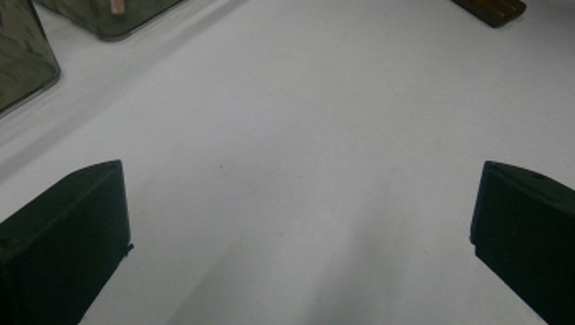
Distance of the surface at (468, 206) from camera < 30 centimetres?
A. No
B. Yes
B.
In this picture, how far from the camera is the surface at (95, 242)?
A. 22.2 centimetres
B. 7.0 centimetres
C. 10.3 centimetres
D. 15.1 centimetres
B.
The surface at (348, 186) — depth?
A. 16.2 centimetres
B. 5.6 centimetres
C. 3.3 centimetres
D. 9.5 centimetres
A.
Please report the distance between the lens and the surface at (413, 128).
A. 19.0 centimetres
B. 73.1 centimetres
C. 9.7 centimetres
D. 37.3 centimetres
A.
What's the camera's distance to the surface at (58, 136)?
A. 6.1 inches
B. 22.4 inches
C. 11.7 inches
A.
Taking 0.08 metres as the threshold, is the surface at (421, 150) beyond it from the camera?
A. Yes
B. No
A.
